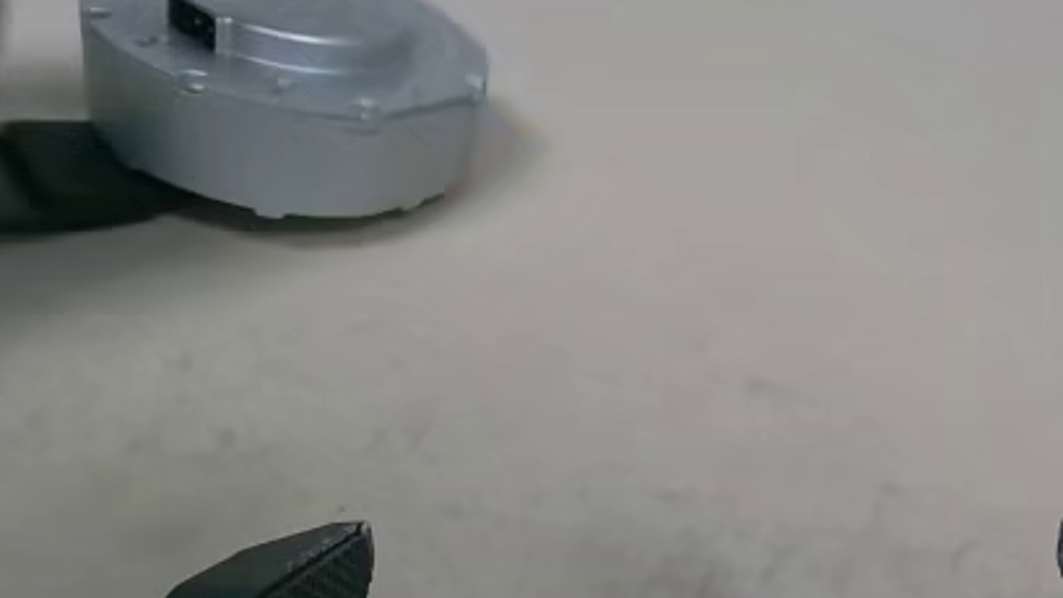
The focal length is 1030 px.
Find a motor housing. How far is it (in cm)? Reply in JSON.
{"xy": [287, 79], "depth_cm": 21.0}
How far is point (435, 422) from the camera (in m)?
0.19
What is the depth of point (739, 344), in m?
0.21
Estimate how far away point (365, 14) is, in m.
0.23
